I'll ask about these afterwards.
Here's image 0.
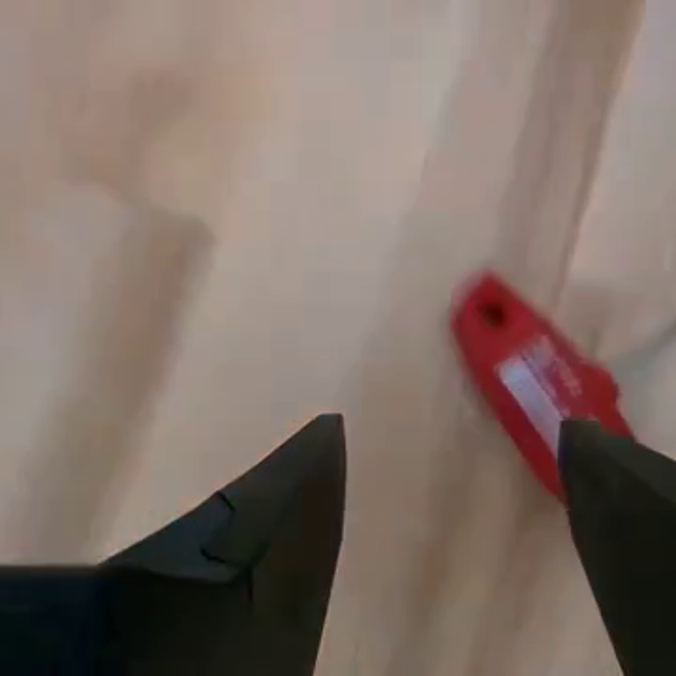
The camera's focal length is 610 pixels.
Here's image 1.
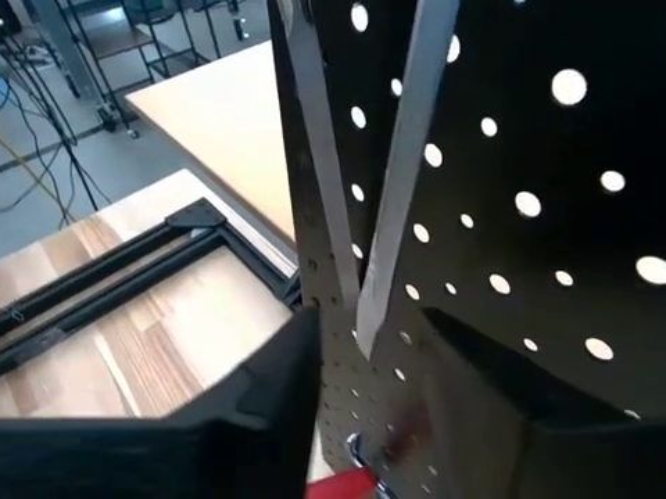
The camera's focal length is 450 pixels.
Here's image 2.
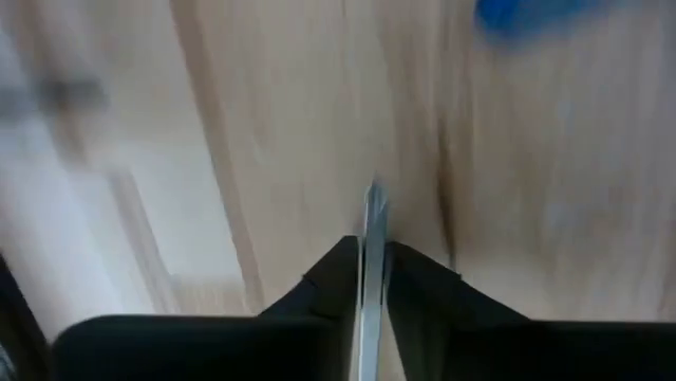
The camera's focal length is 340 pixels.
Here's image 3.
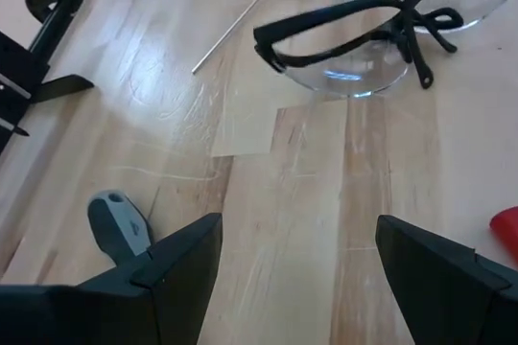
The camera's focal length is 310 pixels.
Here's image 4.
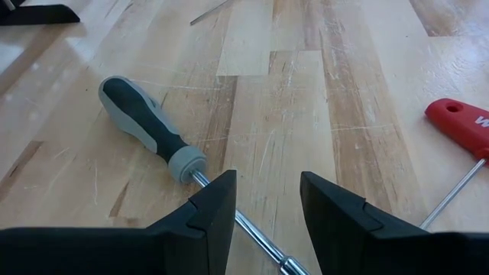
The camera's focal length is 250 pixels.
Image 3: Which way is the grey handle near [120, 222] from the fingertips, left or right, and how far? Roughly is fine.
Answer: 10 cm left.
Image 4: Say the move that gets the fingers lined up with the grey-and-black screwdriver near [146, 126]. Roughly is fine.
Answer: Translate 7 cm left and 1 cm up.
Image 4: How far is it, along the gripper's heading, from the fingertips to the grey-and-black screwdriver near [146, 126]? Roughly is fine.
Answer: Approx. 5 cm.
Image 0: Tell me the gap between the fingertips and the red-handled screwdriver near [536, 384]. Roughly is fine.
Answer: Approximately 3 cm.
